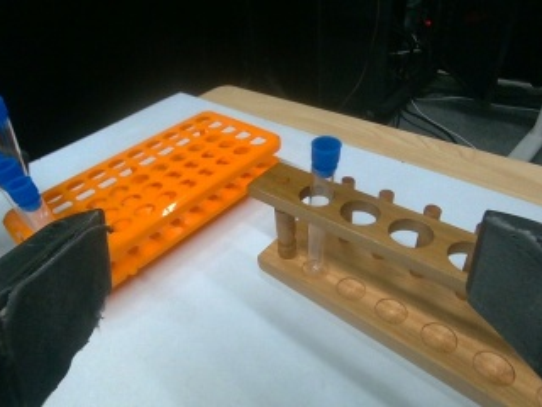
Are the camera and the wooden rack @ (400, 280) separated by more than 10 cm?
Yes

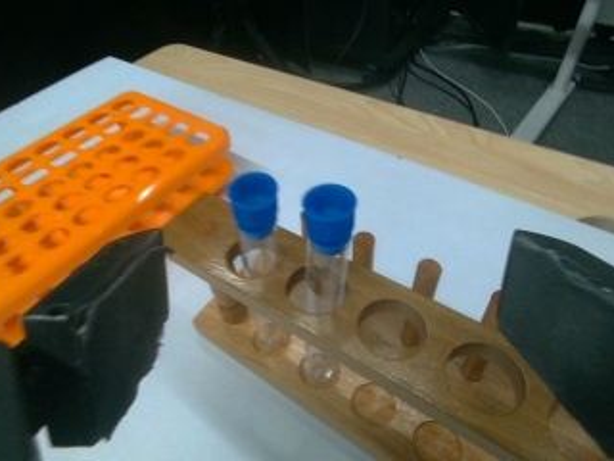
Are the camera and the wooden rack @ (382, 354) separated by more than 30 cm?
No

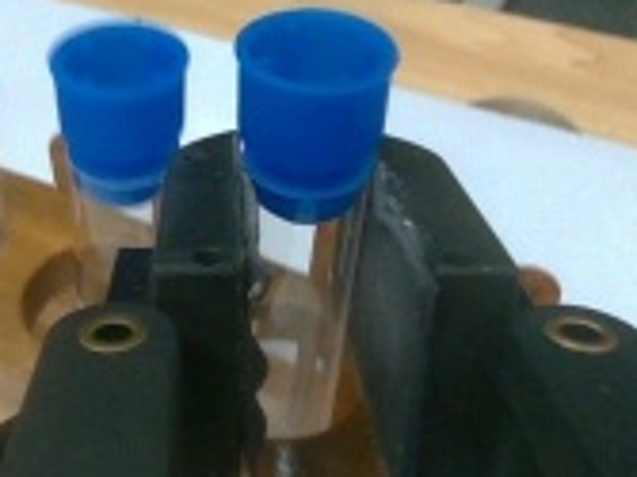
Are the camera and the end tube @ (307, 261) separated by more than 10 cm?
No

